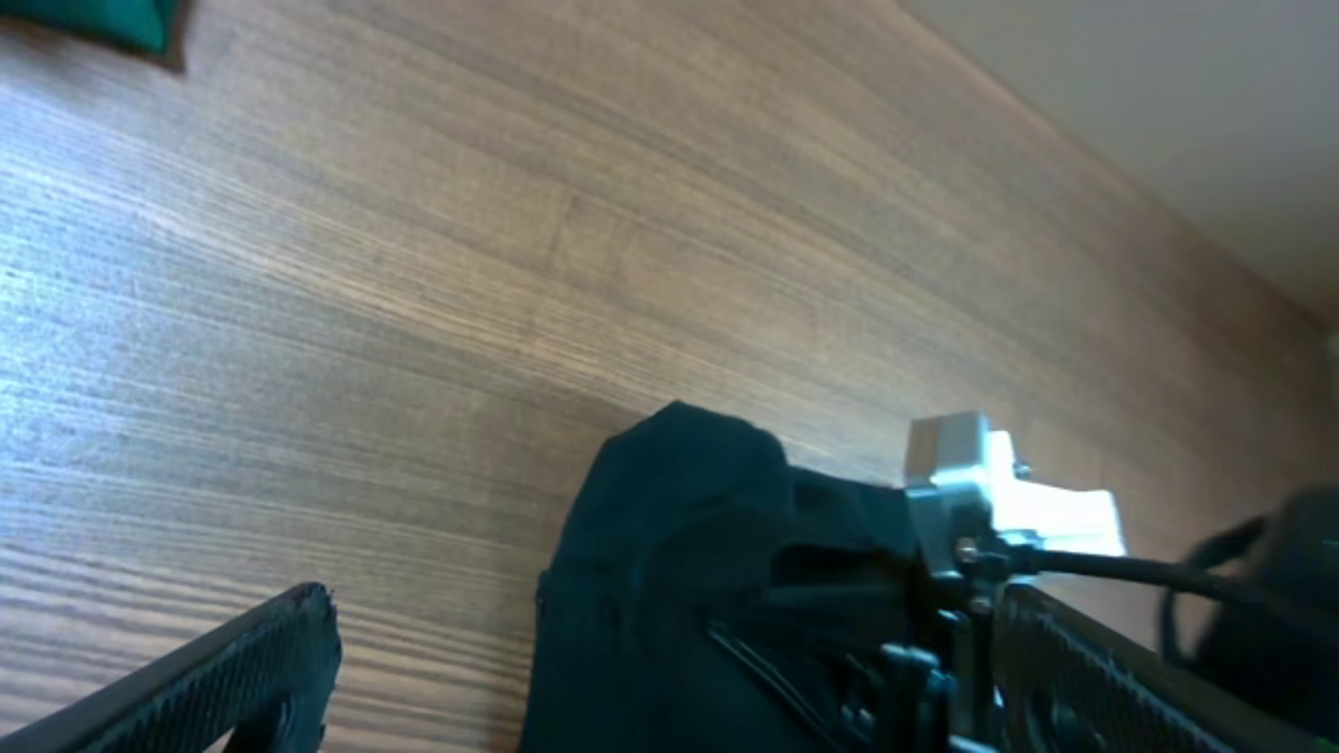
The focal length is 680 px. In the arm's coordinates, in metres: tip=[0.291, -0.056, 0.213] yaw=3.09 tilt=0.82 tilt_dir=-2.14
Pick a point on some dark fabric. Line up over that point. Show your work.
Dark fabric: at (708, 526)
Going straight down, the gripper lands at: (417, 561)
Error right in the picture ≈ 0.123 m
Error up in the picture ≈ 0.017 m
Picture right, in the arm's axes = (cos(yaw), sin(yaw)) = (cos(3.09), sin(3.09)) = (-0.999, 0.052)
Picture up, in the arm's axes = (-sin(yaw), cos(yaw)) = (-0.052, -0.999)
Move = error right × picture right + error up × picture up = 0.123 × (-0.999, 0.052) + 0.017 × (-0.052, -0.999) = (-0.124, -0.011) m
Target = tip + move = (0.291, -0.056) + (-0.124, -0.011) = (0.167, -0.067) m
Distance to move = √((-0.124)² + (-0.011)²) = 0.124 m
Lined up before the move (within 0.02 m)? 0.124 ≥ 0.02, so no
